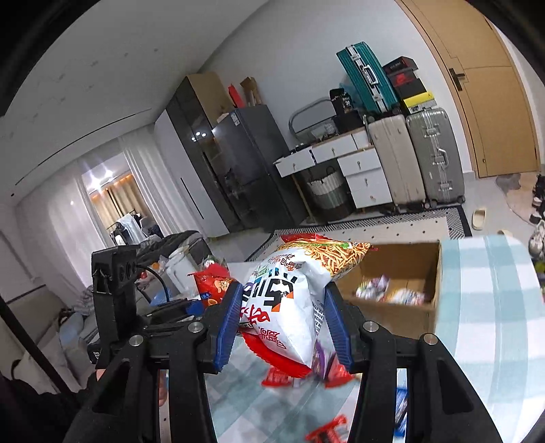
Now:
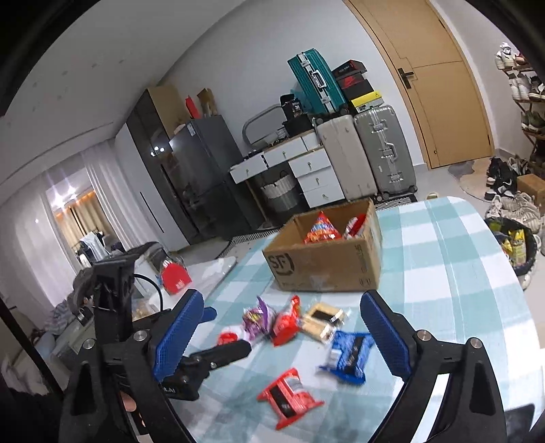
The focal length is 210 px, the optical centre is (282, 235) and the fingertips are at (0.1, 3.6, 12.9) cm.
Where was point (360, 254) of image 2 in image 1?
[427, 316]
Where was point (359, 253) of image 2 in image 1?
[426, 315]
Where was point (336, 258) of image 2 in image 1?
[402, 313]
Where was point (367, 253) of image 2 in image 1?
[433, 315]
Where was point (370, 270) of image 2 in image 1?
[431, 327]
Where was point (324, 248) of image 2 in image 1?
[394, 306]
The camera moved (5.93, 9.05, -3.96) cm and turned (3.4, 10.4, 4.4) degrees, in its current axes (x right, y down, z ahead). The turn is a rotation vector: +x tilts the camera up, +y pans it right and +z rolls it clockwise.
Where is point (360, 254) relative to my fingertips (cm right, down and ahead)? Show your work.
Same point in image 1: (427, 316)
Lens distortion: too large to triangulate
Depth by eye ≈ 31.4 cm
Right of the camera ≈ 12.3 cm
Down from the camera ≈ 2.9 cm
From the fingertips = (right, down, depth) - fingertips = (12.3, 2.9, 31.4) - (0.1, 3.6, 12.9) = (12.2, -0.7, 18.5) cm
Would closing now pinch that exact spot? no
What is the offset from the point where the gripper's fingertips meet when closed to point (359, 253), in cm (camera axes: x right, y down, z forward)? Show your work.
Same point in image 1: (426, 315)
Lens distortion: too large to triangulate
Depth by eye ≈ 31.3 cm
Right of the camera ≈ 12.1 cm
Down from the camera ≈ 2.8 cm
From the fingertips = (right, down, depth) - fingertips = (12.1, 2.8, 31.3) - (0.1, 3.6, 12.9) = (12.0, -0.8, 18.4) cm
Would closing now pinch that exact spot? no
